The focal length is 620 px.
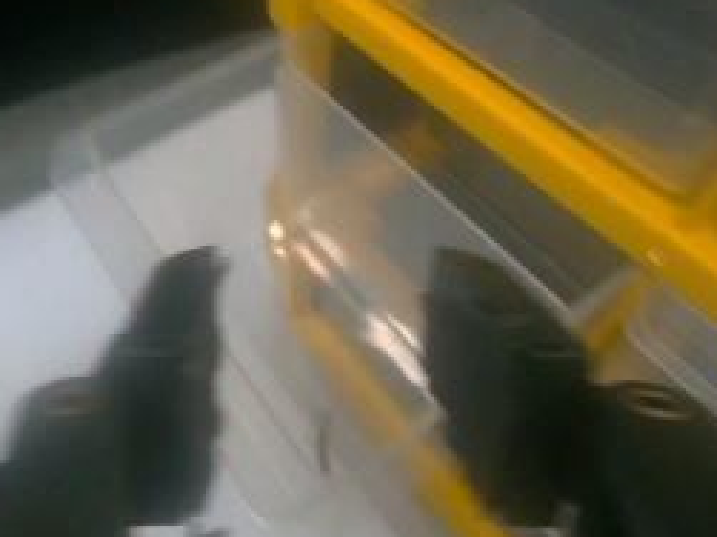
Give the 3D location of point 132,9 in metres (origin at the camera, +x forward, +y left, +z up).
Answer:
(1.149, 0.437, 0.504)

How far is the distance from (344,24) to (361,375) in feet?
0.593

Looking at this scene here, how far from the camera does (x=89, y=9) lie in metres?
1.097

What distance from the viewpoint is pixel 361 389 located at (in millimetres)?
312

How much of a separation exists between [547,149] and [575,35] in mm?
24

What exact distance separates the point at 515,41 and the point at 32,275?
324mm

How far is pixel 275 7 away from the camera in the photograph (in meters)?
0.195

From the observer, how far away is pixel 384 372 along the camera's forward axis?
0.292 metres

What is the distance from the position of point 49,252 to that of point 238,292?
12.7 centimetres

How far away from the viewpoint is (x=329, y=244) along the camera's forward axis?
0.816 ft

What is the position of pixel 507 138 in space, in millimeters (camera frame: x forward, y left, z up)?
(155, -35, 31)

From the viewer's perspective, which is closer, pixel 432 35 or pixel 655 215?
pixel 655 215

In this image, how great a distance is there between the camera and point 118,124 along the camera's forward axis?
175mm

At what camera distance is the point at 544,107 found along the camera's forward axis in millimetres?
150

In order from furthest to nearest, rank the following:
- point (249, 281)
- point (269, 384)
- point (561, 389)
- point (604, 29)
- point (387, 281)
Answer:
point (249, 281) → point (269, 384) → point (387, 281) → point (604, 29) → point (561, 389)

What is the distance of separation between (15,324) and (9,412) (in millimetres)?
57

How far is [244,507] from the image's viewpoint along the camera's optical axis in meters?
0.299

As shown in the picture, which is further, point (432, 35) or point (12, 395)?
point (12, 395)

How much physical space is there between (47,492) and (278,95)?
17.1 cm

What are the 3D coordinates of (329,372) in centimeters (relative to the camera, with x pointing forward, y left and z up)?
(32.3, 1.6, -5.4)

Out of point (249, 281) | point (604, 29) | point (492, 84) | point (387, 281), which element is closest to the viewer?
point (604, 29)

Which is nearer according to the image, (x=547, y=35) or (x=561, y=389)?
(x=561, y=389)

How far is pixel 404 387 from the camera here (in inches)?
11.33
